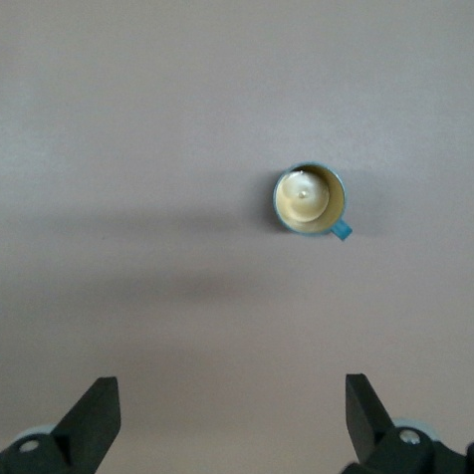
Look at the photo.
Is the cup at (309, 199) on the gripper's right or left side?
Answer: Right
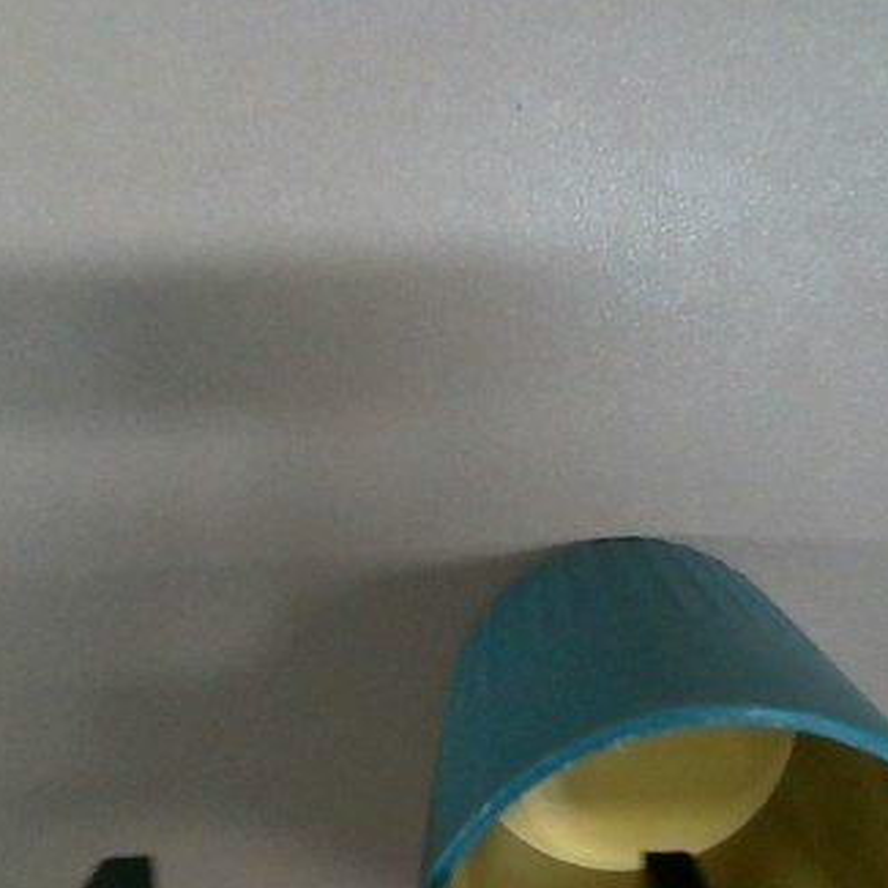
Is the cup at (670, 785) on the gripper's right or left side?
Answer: Right
